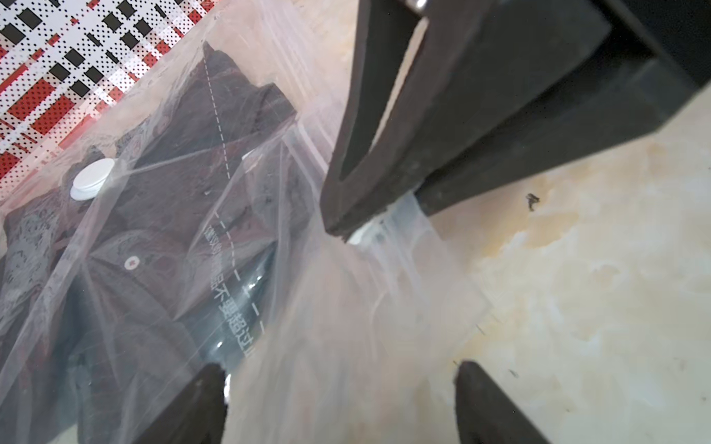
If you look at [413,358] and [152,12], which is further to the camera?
[152,12]

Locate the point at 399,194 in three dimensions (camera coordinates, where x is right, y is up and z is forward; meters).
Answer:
(0.010, 0.007, 0.085)

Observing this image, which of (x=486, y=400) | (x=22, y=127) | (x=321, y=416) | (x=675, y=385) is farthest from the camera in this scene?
(x=22, y=127)

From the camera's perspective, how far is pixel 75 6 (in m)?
0.47

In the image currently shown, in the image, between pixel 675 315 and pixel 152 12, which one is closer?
pixel 675 315

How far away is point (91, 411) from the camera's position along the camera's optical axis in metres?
0.23

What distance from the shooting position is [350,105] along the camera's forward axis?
0.323ft

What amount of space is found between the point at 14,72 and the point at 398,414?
0.66 metres

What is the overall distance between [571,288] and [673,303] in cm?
3.5

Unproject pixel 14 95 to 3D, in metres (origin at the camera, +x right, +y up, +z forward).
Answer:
(-0.511, 0.177, 0.472)

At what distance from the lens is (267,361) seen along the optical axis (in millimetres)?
210

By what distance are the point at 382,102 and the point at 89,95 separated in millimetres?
654

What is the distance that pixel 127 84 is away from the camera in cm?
56.5

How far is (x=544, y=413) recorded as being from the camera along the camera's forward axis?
0.16 m

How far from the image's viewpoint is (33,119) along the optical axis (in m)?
0.50

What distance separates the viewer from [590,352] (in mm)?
159

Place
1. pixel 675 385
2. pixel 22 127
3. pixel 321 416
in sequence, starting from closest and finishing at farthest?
pixel 675 385 < pixel 321 416 < pixel 22 127

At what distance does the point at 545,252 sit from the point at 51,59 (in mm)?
682

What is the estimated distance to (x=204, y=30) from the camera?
0.52m

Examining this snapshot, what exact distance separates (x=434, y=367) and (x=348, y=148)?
123mm

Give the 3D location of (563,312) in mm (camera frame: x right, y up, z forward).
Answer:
(94, -37, 169)

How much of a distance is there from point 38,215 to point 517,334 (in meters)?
0.55

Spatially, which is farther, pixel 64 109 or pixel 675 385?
pixel 64 109
